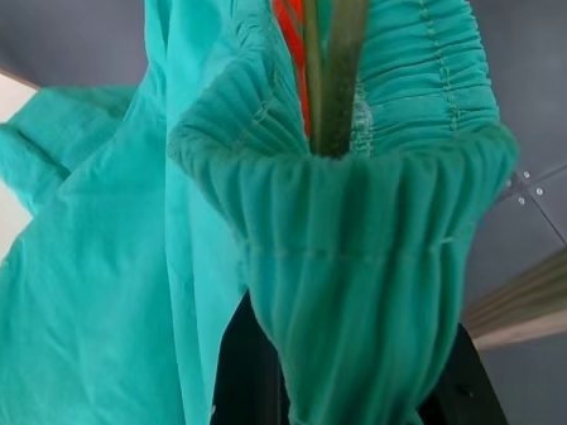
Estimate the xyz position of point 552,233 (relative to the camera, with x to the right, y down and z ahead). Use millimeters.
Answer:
(544, 43, 1017)

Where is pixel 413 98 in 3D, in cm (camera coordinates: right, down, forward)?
(2.5, -2.2, 9.4)

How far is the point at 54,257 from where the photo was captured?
210 millimetres

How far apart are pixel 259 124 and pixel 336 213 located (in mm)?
22

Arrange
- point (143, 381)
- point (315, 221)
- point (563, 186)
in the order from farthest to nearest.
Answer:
point (563, 186)
point (143, 381)
point (315, 221)

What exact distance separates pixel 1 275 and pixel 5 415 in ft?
0.185

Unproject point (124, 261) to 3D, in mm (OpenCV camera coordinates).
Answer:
(-65, 20, 205)

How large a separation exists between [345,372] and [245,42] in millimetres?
54

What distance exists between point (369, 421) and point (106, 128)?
22.1 cm

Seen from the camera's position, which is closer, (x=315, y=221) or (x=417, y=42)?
(x=315, y=221)

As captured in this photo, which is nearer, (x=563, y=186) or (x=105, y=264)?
(x=105, y=264)

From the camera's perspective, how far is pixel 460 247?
6.4 cm

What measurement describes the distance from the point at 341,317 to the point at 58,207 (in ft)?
0.605

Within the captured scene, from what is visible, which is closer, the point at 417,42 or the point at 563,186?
the point at 417,42

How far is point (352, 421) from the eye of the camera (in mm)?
64

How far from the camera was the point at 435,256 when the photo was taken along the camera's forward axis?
2.46 inches

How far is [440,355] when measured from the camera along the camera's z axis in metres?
0.065

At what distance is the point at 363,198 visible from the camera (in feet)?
0.198

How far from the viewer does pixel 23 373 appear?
204mm

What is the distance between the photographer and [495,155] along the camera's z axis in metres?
0.067

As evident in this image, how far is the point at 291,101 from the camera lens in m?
0.081

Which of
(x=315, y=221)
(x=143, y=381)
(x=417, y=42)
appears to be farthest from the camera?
(x=143, y=381)
